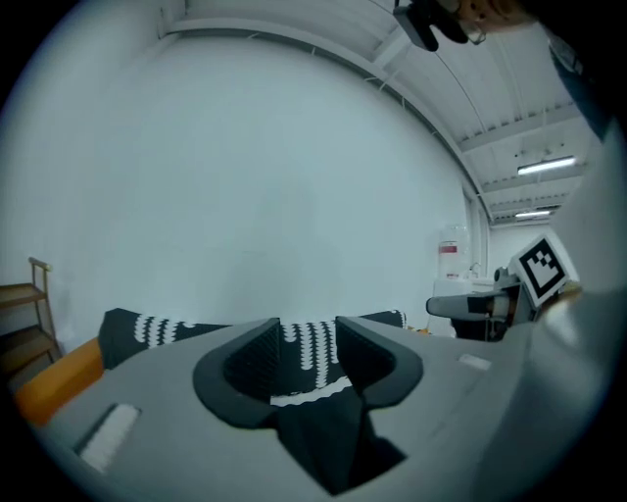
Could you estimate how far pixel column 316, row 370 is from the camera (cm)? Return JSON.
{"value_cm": 51.9}
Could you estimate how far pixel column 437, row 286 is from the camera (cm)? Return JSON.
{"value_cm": 107.0}
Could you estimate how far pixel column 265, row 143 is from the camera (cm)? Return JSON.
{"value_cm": 59.7}
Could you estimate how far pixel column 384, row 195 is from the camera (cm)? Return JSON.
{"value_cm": 87.4}
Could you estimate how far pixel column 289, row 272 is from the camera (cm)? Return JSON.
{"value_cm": 61.6}
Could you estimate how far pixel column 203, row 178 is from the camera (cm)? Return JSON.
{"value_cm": 49.3}
